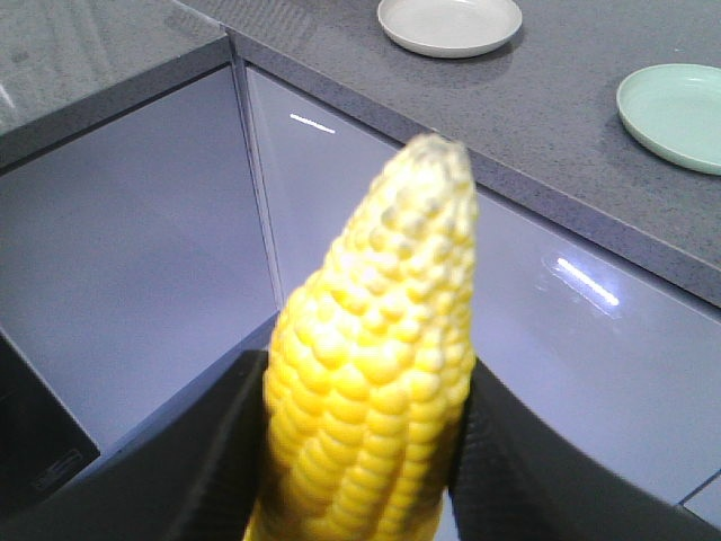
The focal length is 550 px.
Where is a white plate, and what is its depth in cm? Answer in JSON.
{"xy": [444, 28], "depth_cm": 79.7}
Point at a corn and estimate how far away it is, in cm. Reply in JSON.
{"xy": [366, 380], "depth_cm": 9.1}
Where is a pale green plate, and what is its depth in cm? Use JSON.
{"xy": [669, 102], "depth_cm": 66.5}
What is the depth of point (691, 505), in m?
0.72
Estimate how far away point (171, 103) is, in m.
0.81
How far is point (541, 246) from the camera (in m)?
0.64
